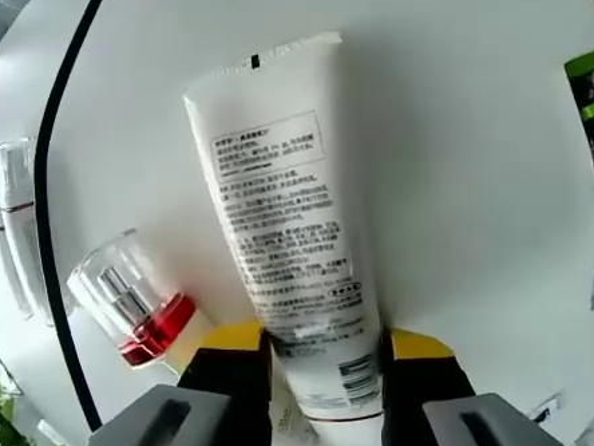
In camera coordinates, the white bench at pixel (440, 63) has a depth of 0.082 metres.
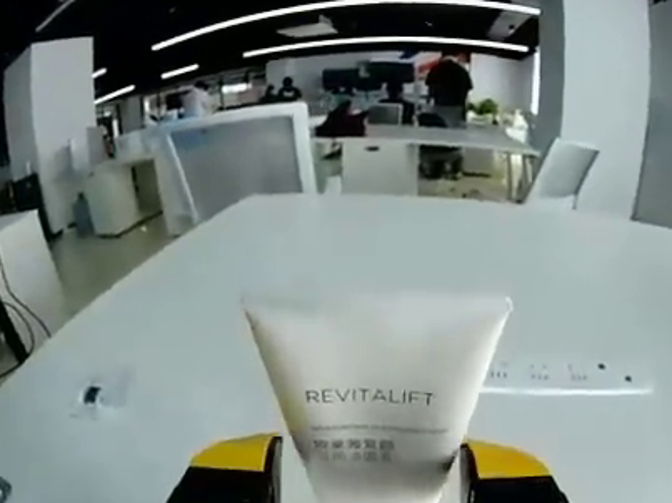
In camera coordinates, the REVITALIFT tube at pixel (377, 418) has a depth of 0.079 metres.
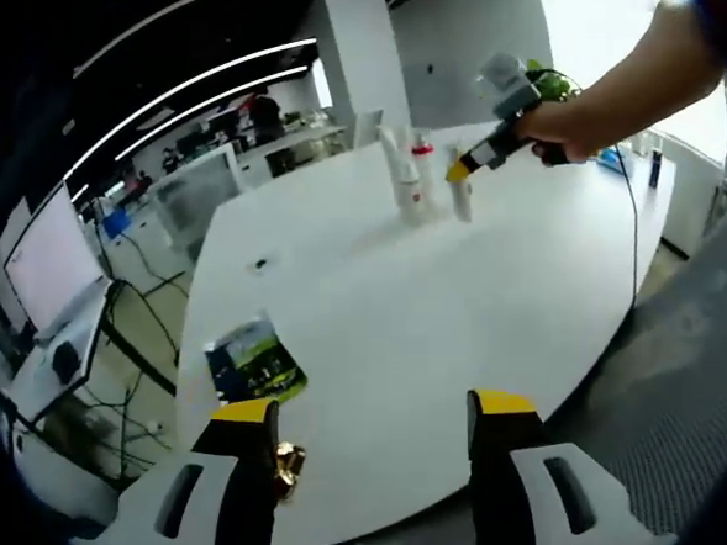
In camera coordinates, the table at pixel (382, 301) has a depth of 0.336 metres.
